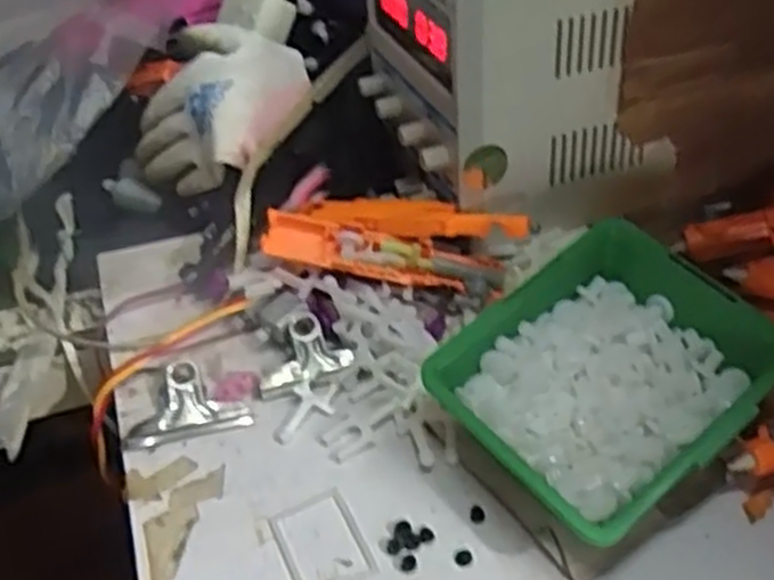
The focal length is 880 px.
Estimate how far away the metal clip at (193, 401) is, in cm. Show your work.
Edges: (123, 440), (252, 413)
True size ~ 6.1 cm
Apparent size = sqrt((252 - 123)**2 + (440 - 413)**2) = 132 px
Depth = focal length * true size / apparent size = 880 * 6.1 / 132 = 40.7 cm
